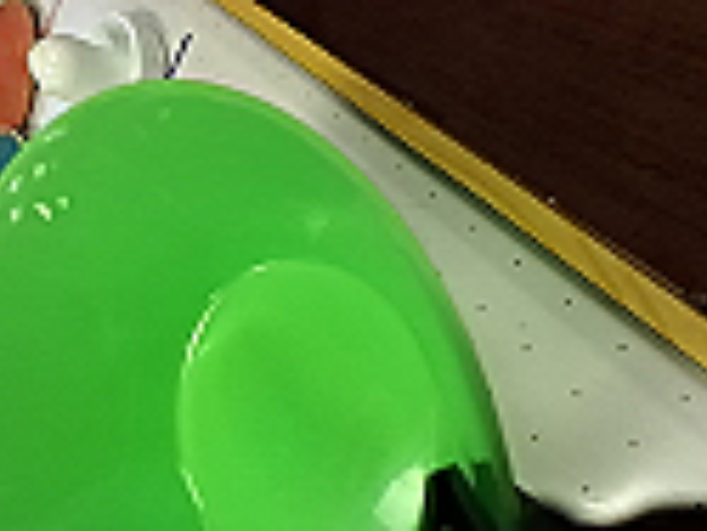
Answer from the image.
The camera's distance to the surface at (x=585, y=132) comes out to 905 millimetres.
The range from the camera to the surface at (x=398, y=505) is 159 millimetres.
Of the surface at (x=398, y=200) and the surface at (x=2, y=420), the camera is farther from the surface at (x=398, y=200).
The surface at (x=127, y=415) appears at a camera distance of 203 millimetres.
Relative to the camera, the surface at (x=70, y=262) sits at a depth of 184 millimetres.
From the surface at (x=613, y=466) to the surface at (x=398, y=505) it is 84 millimetres.
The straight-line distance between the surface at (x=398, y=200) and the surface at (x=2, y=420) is 177 millimetres.
